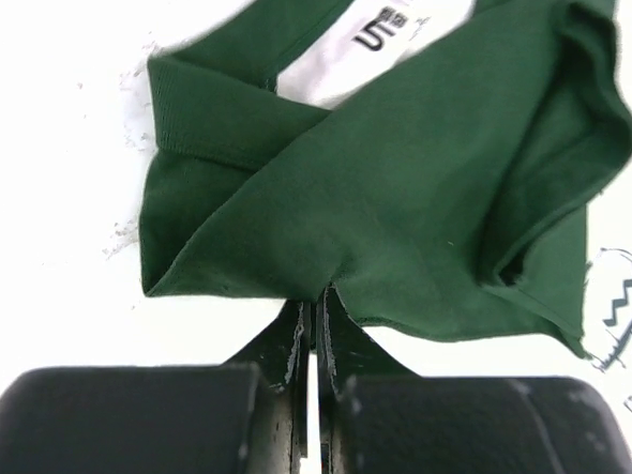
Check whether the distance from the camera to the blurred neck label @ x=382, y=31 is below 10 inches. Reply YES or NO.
YES
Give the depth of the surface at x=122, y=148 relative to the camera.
Along the camera's viewing axis, the surface at x=122, y=148 is 5.5 inches out.
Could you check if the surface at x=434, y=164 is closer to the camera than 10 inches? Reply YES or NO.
YES
